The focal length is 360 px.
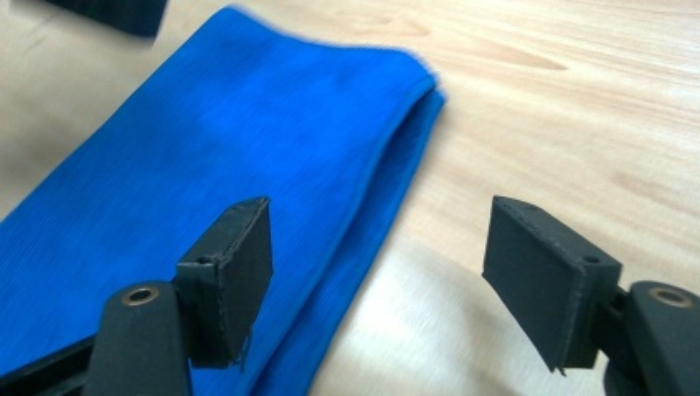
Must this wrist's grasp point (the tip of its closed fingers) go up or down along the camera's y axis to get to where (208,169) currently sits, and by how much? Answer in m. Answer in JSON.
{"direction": "up", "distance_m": 0.019}

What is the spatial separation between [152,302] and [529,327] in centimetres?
7.7

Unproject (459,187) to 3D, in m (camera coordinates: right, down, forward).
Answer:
(0.045, -0.004, 0.146)

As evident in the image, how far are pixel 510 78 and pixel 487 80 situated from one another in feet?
0.035

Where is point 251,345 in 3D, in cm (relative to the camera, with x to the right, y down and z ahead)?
(-3.3, 5.0, 12.0)

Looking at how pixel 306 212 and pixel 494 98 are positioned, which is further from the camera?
pixel 494 98

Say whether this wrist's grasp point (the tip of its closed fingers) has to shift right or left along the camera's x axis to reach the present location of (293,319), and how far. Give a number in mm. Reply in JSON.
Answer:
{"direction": "left", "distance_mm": 28}

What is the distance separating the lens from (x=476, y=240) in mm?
134

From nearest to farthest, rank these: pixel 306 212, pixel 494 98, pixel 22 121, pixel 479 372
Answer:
pixel 479 372
pixel 306 212
pixel 494 98
pixel 22 121

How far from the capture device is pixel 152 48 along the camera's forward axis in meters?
0.230

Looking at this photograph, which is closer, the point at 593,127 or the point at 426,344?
the point at 426,344

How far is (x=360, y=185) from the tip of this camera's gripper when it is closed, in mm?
23

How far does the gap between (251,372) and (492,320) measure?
81 mm

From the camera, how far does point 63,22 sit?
265mm

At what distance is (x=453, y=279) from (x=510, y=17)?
0.155 meters

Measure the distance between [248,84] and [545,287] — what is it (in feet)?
0.534

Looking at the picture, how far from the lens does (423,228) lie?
0.139 metres

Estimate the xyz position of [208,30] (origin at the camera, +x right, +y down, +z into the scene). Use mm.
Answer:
(-77, -92, 196)

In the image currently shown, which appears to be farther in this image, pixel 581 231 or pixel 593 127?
pixel 593 127

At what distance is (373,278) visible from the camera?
132mm

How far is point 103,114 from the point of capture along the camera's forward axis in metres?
0.203

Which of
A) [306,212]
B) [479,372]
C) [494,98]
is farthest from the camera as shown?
[494,98]

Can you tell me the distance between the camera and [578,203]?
135 mm

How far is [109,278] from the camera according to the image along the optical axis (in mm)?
138

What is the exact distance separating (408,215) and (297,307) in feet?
0.181

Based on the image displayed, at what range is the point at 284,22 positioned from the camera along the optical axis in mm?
224

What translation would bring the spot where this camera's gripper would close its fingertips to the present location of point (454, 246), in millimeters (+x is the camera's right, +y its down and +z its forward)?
(30, 12, 21)
